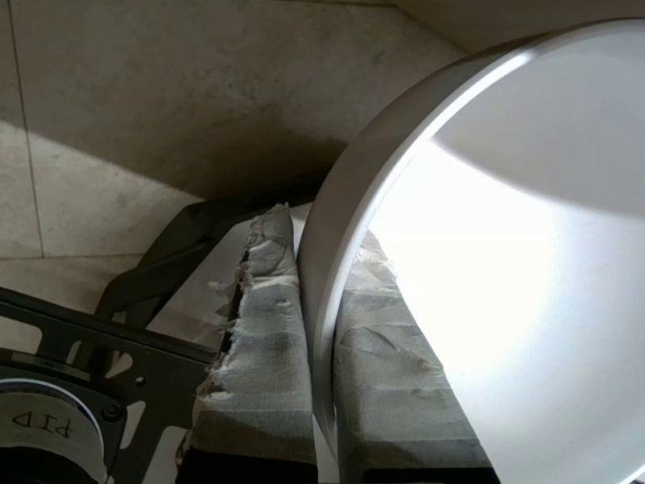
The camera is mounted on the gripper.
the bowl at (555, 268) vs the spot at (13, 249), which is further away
The spot at (13, 249) sits farther back.
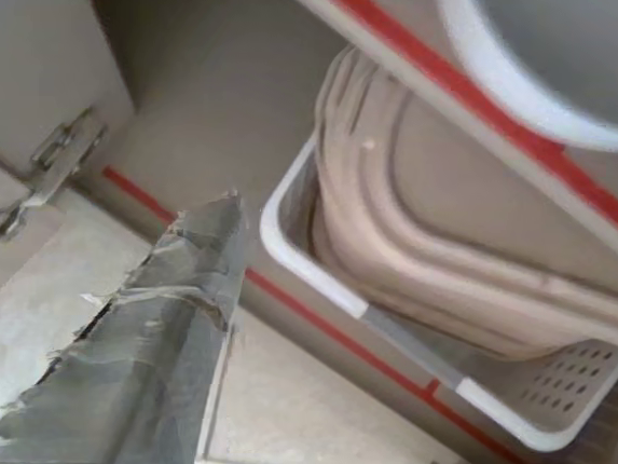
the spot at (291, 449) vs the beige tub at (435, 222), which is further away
The spot at (291, 449) sits farther back.
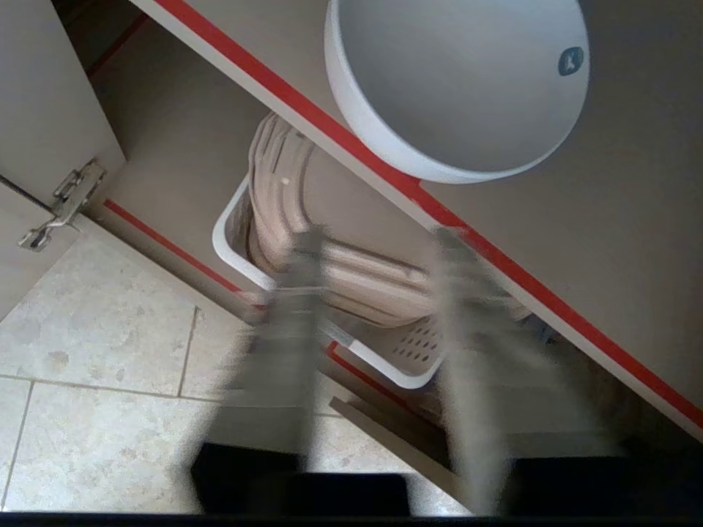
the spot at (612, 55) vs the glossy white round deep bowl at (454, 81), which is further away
The spot at (612, 55) sits farther back.
